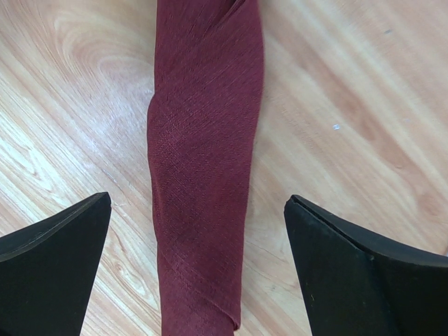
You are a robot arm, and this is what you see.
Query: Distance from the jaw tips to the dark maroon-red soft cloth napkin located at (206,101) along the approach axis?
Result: Roughly 2.7 in.
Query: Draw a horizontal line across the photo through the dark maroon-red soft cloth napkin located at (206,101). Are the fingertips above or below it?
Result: Below.
